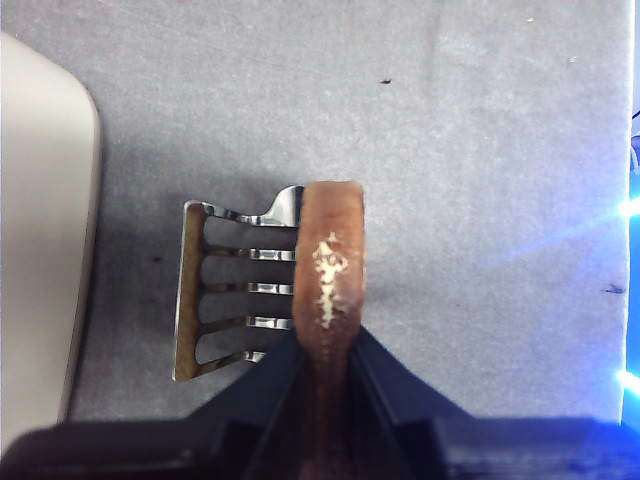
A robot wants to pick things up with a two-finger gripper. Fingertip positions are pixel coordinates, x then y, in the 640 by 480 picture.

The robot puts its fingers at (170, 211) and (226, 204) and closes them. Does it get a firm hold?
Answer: Yes

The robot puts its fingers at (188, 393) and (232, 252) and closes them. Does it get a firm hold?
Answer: Yes

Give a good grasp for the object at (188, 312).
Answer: [[173, 284], [228, 280]]

